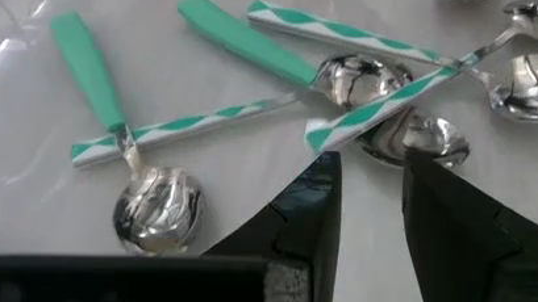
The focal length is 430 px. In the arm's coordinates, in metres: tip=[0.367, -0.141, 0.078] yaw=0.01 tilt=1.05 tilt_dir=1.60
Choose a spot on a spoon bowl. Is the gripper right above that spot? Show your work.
Spoon bowl: pixel (421, 139)
Where the gripper would land: (361, 276)
Gap right in the image ≈ 0.029 m
Gap up in the image ≈ 0.054 m
Image right, in the arm's axes = (cos(yaw), sin(yaw)) = (cos(0.01), sin(0.01)) = (1.000, 0.010)
Image up, in the arm's axes = (-sin(yaw), cos(yaw)) = (-0.010, 1.000)
Move = gap right · image right + gap up · image up = 0.029 · (1.000, 0.010) + 0.054 · (-0.010, 1.000) = (0.028, 0.054) m
Target = tip + move = (0.367, -0.141) + (0.028, 0.054) = (0.395, -0.087) m
Distance to move = √(0.028² + 0.054²) = 0.061 m
Lined up (within 0.02 m)? 0.061 ≥ 0.02, so no
